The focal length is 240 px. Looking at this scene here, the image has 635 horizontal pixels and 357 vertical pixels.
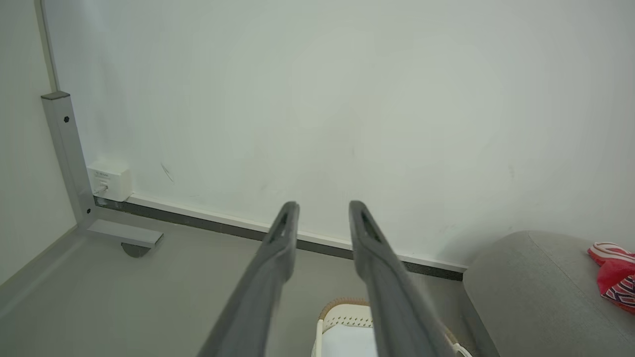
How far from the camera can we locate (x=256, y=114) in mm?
570

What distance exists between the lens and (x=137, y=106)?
0.562m

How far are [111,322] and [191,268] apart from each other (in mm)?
189

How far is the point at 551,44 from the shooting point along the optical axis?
0.482m

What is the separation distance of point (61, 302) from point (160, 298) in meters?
0.190

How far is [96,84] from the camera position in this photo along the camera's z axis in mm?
536

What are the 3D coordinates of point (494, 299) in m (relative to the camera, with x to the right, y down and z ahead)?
(0.429, 0.270, 0.570)

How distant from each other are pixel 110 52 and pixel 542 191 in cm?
114.9

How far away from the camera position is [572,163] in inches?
24.36

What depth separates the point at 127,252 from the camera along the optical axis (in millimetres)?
595

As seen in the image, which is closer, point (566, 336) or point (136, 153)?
point (566, 336)

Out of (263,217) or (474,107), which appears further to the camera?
(263,217)

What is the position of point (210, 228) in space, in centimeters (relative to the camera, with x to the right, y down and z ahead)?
(-33.0, 12.2, 73.5)

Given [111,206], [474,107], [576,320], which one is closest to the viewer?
[576,320]

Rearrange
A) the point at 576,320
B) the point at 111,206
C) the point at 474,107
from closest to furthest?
the point at 576,320, the point at 474,107, the point at 111,206

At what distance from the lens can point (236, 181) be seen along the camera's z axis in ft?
2.170

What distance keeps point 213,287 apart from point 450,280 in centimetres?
76.1

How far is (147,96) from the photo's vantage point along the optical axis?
55.0 cm

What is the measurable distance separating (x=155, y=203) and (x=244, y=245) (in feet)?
0.928

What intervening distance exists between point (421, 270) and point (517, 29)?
0.703 meters

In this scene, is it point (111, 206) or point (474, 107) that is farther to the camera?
point (111, 206)

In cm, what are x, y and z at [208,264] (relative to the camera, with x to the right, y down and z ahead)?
(-29.4, 20.3, 64.5)

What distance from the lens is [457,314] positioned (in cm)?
70.8
